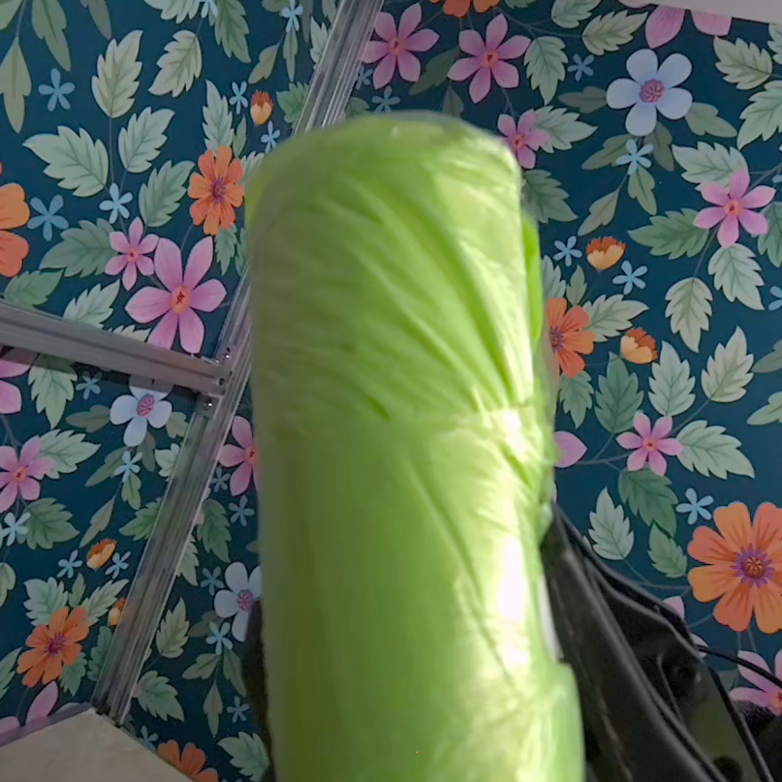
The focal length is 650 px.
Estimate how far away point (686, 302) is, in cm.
69.3
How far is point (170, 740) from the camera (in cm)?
82.1
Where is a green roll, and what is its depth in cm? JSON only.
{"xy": [421, 682], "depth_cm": 6.9}
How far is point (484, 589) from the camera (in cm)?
7.3
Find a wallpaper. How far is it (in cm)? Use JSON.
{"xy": [7, 41], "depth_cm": 46.6}
